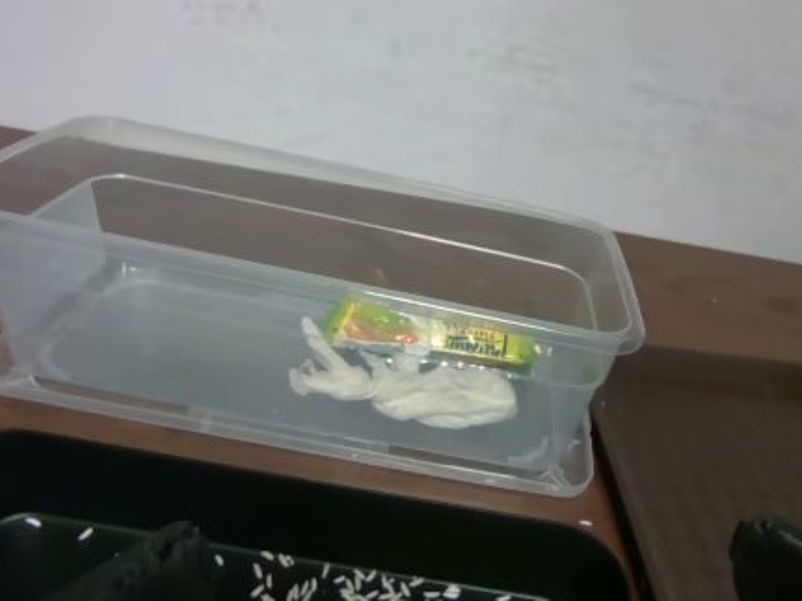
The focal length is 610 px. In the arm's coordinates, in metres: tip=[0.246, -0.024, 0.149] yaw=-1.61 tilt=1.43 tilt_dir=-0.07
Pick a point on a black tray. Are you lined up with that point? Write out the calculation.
Black tray: pixel (2, 477)
Going straight down, the gripper lands: below the picture
Offset right in the picture ≈ -0.156 m
Offset up in the picture ≈ 0.103 m
Picture right, in the arm's axes = (cos(yaw), sin(yaw)) = (cos(-1.61), sin(-1.61)) = (-0.039, -0.999)
Picture up, in the arm's axes = (-sin(yaw), cos(yaw)) = (0.999, -0.039)
Move = offset right × picture right + offset up × picture up = -0.156 × (-0.039, -0.999) + 0.103 × (0.999, -0.039) = (0.109, 0.152) m
Target = tip + move = (0.246, -0.024) + (0.109, 0.152) = (0.355, 0.128) m
Length of the move = √(0.109² + 0.152²) = 0.187 m
Lined up (within 0.02 m)? 0.187 ≥ 0.02, so no
